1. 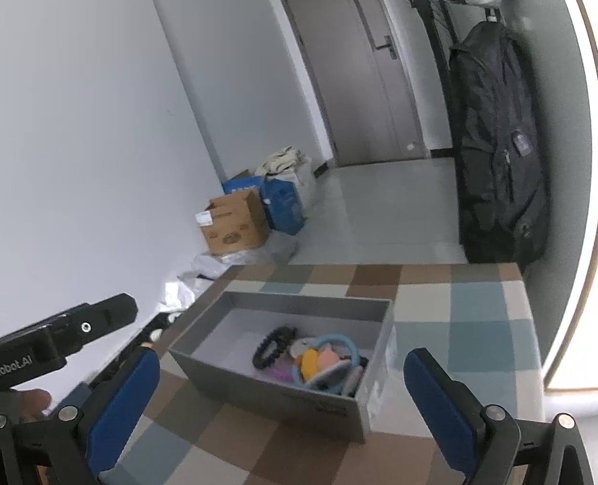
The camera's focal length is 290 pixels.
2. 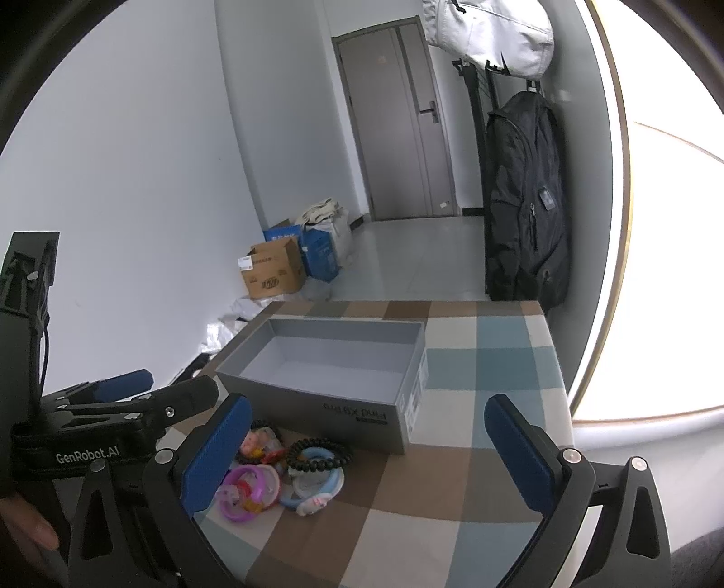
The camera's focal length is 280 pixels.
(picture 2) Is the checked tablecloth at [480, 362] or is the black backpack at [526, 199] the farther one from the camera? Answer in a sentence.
From the camera's viewpoint, the farther of the checked tablecloth at [480, 362] and the black backpack at [526, 199] is the black backpack.
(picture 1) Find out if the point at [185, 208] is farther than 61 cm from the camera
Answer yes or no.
yes
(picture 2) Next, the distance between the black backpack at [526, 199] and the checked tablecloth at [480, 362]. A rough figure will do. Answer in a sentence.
Measured point to point, the black backpack at [526, 199] and the checked tablecloth at [480, 362] are 30 cm apart.
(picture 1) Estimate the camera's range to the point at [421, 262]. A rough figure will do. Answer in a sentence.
The point at [421, 262] sits 108 cm from the camera.
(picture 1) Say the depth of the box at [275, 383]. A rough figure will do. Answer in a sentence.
The camera is separated from the box at [275, 383] by 18 cm.
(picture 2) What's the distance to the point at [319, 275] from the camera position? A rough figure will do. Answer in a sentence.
Looking through the camera, the point at [319, 275] is about 148 cm away.
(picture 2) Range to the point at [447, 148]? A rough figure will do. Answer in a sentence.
The range from the camera to the point at [447, 148] is 203 cm.
